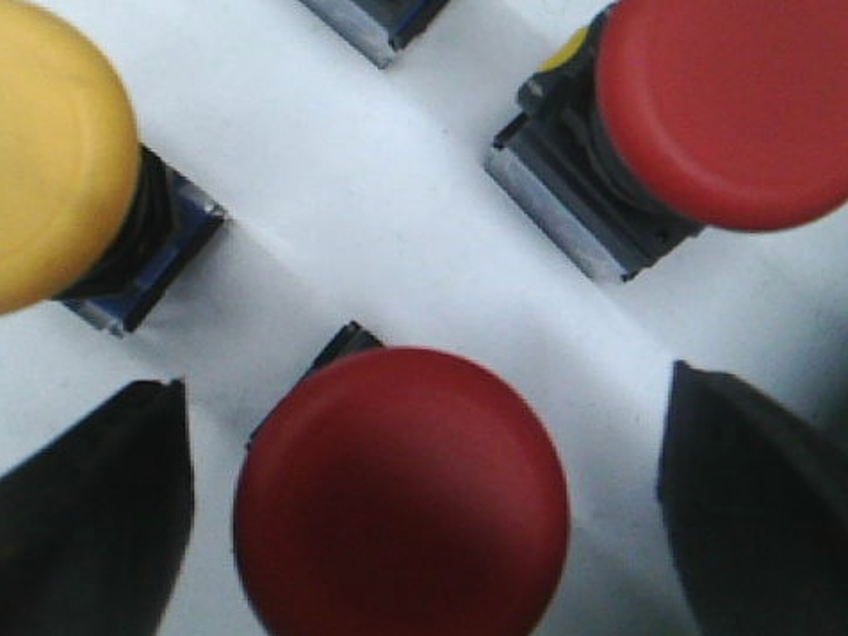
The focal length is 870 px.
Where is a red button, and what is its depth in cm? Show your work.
Position in the image: (399, 521)
Edge pixels: (234, 521), (567, 521)
Span in pixels = 567 - 234 = 333 px
Physical span: about 3.8 cm
Distance from the camera = focal length * physical span / span in pixels = 870 * 3.8 / 333 = 9.9 cm
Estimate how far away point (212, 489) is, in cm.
16.8
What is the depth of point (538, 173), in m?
0.154
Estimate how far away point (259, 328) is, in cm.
17.2
